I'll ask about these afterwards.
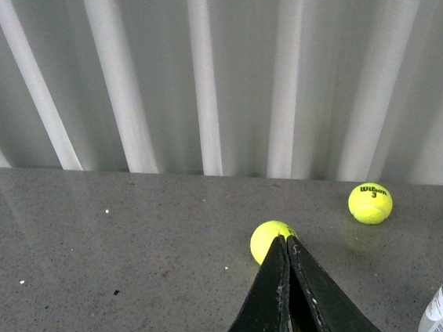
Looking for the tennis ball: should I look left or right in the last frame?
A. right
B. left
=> A. right
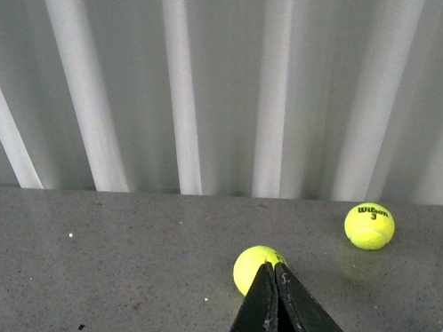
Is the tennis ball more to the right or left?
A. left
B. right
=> B. right
